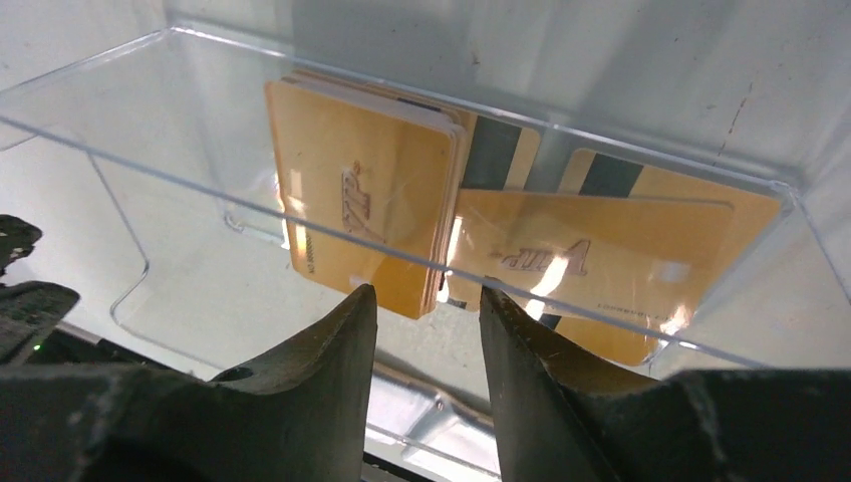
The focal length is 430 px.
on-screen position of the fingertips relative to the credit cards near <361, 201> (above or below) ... Below
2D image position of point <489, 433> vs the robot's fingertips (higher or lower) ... Lower
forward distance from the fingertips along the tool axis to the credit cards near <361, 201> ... 0.7 in
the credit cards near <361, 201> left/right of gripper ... Left
